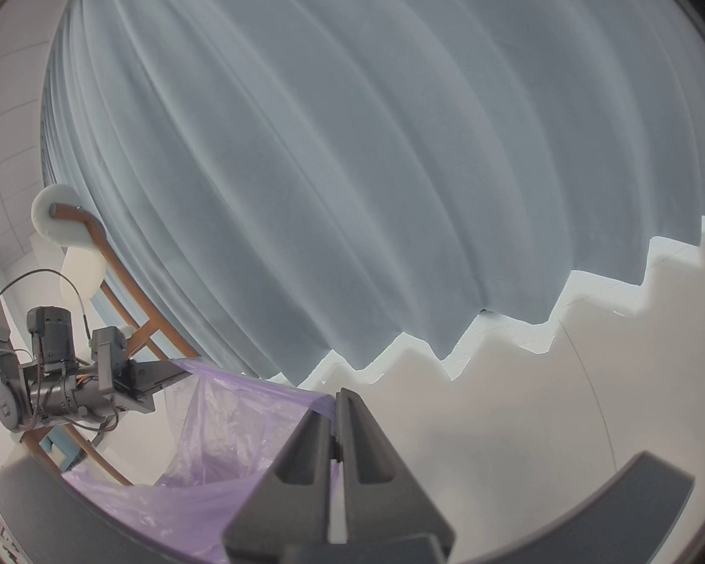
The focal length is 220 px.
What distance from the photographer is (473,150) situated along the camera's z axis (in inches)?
9.18

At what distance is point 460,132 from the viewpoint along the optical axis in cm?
22.9

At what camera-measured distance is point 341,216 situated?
0.393 meters

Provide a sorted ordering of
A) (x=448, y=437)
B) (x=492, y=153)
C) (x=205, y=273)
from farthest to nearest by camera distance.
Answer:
(x=205, y=273) → (x=448, y=437) → (x=492, y=153)

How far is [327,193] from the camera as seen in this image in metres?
0.373

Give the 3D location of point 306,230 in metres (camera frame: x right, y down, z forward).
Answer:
(-0.085, -0.098, 0.405)

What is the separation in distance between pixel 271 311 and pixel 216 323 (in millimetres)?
232

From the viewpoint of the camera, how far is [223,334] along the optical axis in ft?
1.991

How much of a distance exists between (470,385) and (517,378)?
3.17 inches

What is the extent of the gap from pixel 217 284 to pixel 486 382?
1.921 ft

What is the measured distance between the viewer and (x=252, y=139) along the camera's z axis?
0.342 m

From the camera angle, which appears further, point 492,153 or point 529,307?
point 529,307

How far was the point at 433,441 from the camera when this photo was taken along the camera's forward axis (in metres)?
0.287

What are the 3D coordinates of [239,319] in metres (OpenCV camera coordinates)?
(-0.273, 0.090, 0.492)

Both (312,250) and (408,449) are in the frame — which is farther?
(312,250)

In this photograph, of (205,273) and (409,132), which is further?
(205,273)

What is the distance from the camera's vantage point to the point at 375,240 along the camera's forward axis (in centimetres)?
31.1

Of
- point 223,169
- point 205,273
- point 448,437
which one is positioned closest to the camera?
point 448,437

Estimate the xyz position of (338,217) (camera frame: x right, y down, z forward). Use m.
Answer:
(-0.026, -0.119, 0.398)

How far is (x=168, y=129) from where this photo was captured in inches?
14.51

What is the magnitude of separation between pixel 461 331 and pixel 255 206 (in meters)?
0.450

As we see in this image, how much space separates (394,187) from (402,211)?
3.7 cm

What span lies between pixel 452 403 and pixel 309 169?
0.465 meters
